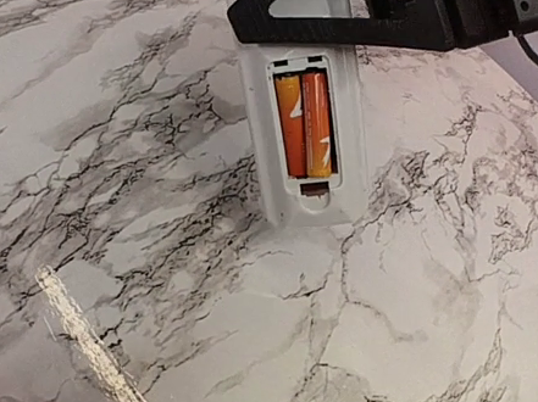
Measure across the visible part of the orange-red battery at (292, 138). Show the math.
True size ≈ 4.3 cm
Endpoints: (287, 76), (296, 177)
Size in the image = √((296 − 287)² + (177 − 76)²) = 101 px
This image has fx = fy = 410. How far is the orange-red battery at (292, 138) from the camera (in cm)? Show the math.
Distance from the camera = focal length × true size ÷ size in the image = 410 × 4.3 ÷ 101 = 17.5 cm
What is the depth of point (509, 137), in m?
0.37
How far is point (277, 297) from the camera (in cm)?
20.9
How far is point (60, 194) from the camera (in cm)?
20.7
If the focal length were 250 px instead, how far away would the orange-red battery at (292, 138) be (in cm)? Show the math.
Distance from the camera = focal length × true size ÷ size in the image = 250 × 4.3 ÷ 101 = 10.6 cm
